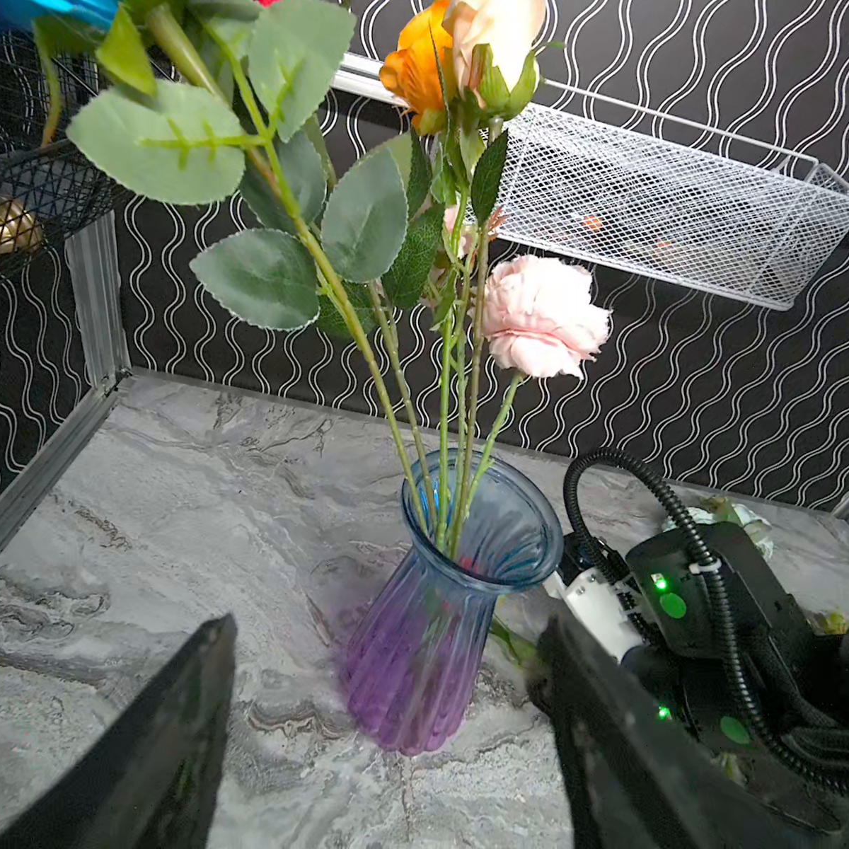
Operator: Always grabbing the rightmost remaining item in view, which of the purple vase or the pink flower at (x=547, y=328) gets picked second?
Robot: the purple vase
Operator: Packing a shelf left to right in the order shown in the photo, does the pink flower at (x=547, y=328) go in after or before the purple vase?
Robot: after
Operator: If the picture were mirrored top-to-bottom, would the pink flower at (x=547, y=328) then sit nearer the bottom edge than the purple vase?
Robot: yes
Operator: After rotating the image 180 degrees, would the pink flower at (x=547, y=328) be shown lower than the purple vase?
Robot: yes
